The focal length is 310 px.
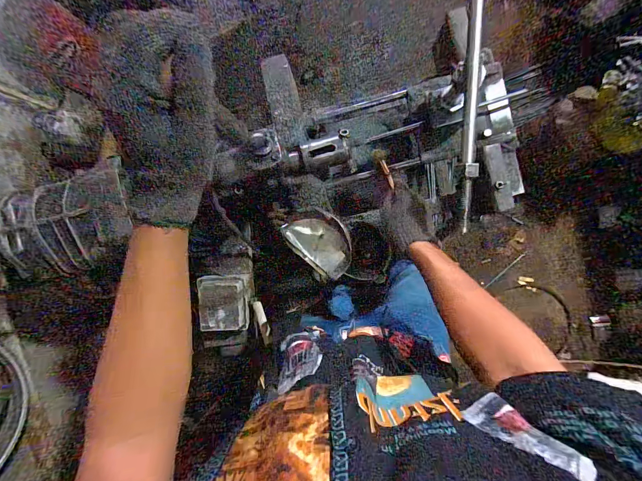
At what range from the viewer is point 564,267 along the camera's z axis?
1.324 metres

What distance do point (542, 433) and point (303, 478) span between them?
186 millimetres

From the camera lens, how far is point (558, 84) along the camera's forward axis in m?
1.190

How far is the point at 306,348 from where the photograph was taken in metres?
0.490

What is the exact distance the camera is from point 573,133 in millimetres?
1017

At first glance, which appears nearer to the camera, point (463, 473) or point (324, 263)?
point (463, 473)

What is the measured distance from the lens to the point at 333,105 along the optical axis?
0.659 m

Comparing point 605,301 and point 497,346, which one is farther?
point 605,301

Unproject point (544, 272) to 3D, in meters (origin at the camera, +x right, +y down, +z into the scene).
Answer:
(0.968, 0.138, 1.331)

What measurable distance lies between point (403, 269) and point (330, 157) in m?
0.271

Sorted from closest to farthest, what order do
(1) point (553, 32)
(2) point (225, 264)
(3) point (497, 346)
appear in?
1. (3) point (497, 346)
2. (2) point (225, 264)
3. (1) point (553, 32)

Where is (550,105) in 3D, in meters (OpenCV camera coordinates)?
(0.891, -0.524, 1.195)

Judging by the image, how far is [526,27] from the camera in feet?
4.118

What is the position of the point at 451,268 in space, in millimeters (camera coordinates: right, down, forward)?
(187, 40, 441)

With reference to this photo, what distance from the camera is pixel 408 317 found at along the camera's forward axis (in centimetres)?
58.2

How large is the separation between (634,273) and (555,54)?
0.926 m

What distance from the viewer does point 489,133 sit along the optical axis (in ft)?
1.965

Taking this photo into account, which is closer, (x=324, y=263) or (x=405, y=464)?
(x=405, y=464)

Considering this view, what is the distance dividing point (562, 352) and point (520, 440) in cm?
142.6

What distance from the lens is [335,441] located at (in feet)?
0.807

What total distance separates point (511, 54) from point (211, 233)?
59.29 inches

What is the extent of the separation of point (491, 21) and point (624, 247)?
1.102 m

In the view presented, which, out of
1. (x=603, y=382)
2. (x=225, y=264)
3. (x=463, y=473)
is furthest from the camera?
(x=225, y=264)
